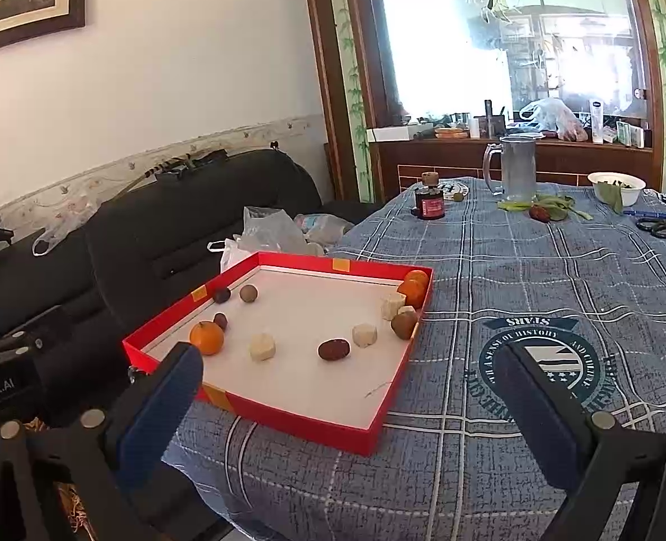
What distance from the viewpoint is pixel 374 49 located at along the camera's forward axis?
55.25 inches

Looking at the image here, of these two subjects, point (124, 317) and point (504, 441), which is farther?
point (124, 317)

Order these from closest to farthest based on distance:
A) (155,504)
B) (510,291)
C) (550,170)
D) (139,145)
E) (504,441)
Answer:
(504,441) < (510,291) < (155,504) < (550,170) < (139,145)

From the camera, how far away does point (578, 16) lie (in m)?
0.792

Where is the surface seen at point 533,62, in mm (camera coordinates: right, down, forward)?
(779, -799, 1009)

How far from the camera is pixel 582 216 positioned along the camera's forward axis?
0.550 m

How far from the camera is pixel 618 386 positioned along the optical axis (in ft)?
0.676

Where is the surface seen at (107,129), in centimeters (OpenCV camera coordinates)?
(-86.4, -51.4, 103.4)

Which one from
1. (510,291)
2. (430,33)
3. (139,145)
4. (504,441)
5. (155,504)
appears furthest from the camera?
(430,33)

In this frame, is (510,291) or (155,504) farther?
(155,504)

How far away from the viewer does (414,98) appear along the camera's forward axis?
4.894ft

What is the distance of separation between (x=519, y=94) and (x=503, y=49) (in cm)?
19.9

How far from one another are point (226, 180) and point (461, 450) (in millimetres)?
1265

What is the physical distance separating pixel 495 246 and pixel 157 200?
1048 mm

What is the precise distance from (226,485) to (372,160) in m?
1.507

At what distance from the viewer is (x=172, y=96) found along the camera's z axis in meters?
1.205

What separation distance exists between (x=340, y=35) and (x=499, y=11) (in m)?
0.799

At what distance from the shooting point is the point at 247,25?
4.470 ft

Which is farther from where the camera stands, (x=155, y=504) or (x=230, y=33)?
(x=230, y=33)

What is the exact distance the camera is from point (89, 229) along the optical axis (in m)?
0.876

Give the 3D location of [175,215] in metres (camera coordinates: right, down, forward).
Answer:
(-0.543, -0.181, 1.100)

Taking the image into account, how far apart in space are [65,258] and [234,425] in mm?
927

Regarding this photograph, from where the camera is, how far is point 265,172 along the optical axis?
1396 millimetres
